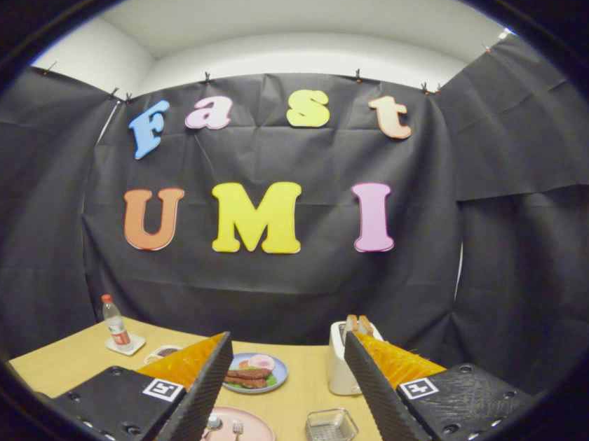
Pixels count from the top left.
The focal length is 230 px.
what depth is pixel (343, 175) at ~34 in
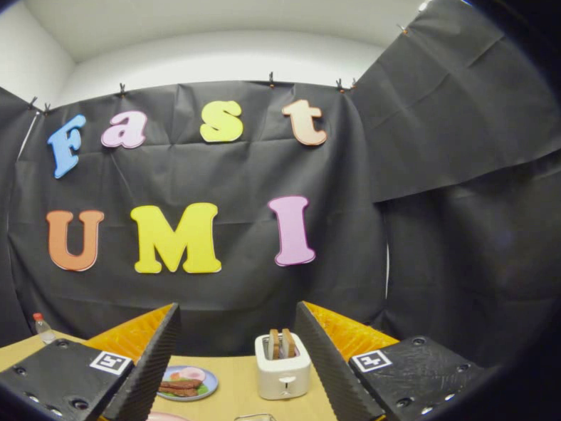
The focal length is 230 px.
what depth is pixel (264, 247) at ~33 in
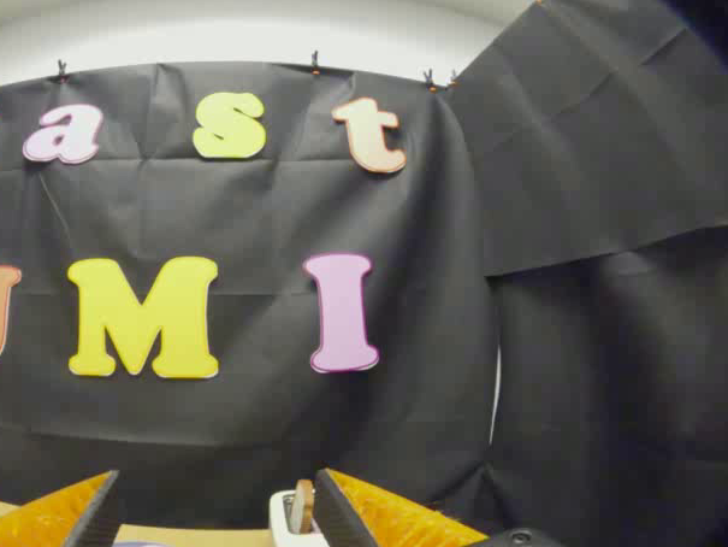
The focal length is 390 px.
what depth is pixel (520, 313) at ~34 in
